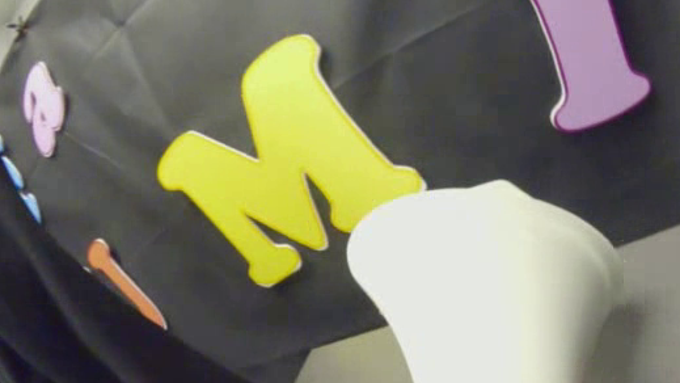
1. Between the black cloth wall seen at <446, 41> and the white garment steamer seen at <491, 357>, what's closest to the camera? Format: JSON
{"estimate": "white garment steamer"}
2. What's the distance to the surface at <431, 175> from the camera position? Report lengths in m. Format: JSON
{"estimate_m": 0.536}
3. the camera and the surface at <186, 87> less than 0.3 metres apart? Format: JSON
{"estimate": false}
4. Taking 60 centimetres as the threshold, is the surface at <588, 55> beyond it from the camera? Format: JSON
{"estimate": false}
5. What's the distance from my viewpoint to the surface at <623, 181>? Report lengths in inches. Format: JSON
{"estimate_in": 20.2}
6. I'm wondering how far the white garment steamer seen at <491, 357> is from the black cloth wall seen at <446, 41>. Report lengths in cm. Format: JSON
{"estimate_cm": 46.7}
